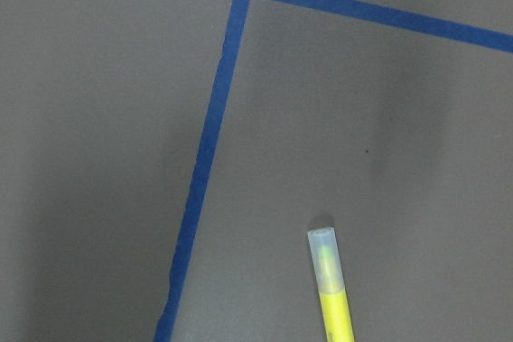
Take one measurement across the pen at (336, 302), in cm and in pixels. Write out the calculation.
Real size ≈ 1.6 cm
Edge pixels: (321, 306), (347, 301)
Size in pixels = √((347 - 321)² + (306 - 301)²) = 26 px
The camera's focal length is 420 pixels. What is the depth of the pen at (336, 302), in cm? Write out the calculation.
Depth = focal length × real size / size in pixels = 420 × 1.6 / 26 = 25.8 cm
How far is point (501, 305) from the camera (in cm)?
26.0
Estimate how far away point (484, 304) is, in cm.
26.0
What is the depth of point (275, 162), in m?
0.260
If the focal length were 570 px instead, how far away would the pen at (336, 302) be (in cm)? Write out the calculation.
Depth = focal length × real size / size in pixels = 570 × 1.6 / 26 = 35.1 cm
